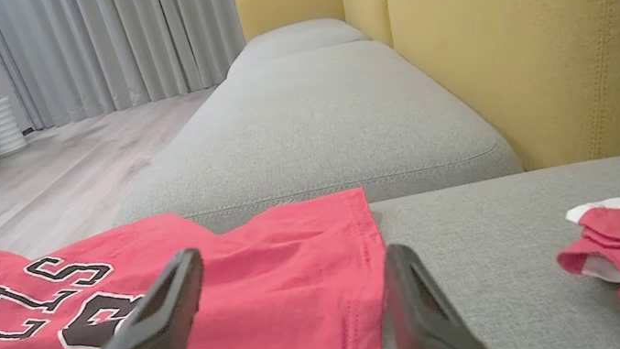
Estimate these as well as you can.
> Q: distance between the spot at (x=78, y=118) and the spot at (x=76, y=229)?
1) 473.5cm
2) 247.1cm
2) 247.1cm
> i need the depth for the spot at (x=386, y=71)
1) 96.0cm
2) 209.2cm
1) 96.0cm
> What's the distance from my viewpoint to the spot at (x=162, y=291)?
1) 9.1cm
2) 4.8cm
1) 9.1cm
> Nearer to camera: the spot at (x=530, y=226), or the spot at (x=436, y=149)?
1) the spot at (x=530, y=226)
2) the spot at (x=436, y=149)
1) the spot at (x=530, y=226)
> I'd like the distance from the camera to the spot at (x=277, y=23).
1) 159.5cm
2) 270.7cm
3) 94.0cm
4) 459.2cm
2) 270.7cm
